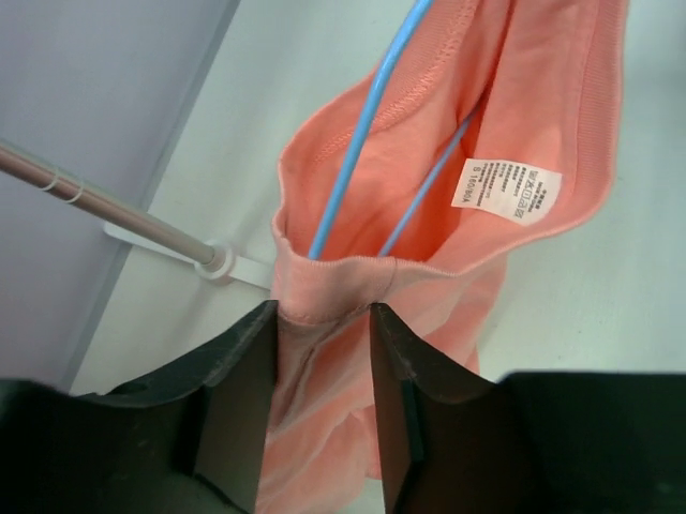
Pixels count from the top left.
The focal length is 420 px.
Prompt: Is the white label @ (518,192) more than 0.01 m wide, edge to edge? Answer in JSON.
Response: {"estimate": true}

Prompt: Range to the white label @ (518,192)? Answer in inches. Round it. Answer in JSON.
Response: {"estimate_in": 7}

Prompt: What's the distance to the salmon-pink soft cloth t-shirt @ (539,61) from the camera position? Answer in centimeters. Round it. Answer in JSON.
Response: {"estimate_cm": 17}

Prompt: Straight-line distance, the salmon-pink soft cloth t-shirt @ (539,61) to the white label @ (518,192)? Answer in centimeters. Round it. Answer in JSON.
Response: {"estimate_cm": 5}

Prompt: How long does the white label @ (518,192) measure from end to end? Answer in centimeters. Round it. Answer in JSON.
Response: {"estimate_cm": 4}

